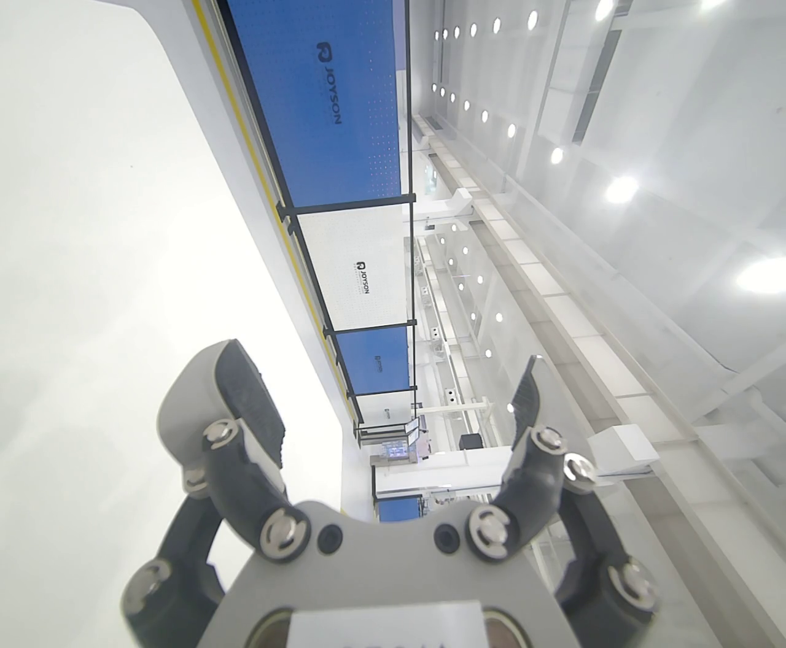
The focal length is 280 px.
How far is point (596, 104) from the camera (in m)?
3.55
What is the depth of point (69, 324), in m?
0.18
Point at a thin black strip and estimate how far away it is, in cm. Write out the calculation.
Position in the image: (381, 203)
Endpoints: (286, 212), (415, 196)
Size in the image = sqrt((415 - 286)**2 + (212 - 196)**2) = 130 px
True size ~ 98.5 cm
Depth = focal length * true size / size in the image = 280 * 98.5 / 130 = 212.2 cm
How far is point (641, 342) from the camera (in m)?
3.48
